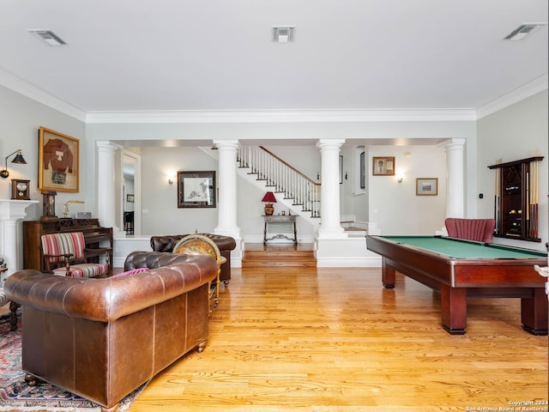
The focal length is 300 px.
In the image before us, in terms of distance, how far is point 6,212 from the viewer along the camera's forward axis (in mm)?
3934

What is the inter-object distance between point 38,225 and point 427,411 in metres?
5.29

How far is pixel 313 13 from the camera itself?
3002 mm

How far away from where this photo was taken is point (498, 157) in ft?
17.7

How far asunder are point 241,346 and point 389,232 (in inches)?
259

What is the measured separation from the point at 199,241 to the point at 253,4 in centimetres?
266

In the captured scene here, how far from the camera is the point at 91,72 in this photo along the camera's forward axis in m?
4.25

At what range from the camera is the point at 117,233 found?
649 centimetres

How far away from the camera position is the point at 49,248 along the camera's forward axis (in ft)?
14.3

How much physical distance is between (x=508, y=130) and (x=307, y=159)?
5187 millimetres

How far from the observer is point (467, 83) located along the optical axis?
4.70 meters

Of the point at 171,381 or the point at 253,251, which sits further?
the point at 253,251

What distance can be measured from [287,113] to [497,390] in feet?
17.2

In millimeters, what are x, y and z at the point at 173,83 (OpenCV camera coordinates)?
(-1590, -1928, 4664)

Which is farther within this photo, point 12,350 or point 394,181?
point 394,181

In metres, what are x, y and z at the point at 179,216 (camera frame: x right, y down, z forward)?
(-2.88, 0.33, 9.00)

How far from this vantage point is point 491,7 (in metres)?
2.90

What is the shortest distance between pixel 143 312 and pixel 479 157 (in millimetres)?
6584

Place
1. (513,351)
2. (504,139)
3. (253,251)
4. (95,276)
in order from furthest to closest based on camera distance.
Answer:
1. (253,251)
2. (504,139)
3. (95,276)
4. (513,351)

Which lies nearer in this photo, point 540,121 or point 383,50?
point 383,50

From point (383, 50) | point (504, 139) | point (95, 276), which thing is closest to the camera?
point (383, 50)

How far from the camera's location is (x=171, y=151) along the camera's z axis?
8.98 m

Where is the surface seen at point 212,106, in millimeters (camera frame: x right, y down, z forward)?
(-1213, -1933, 5770)
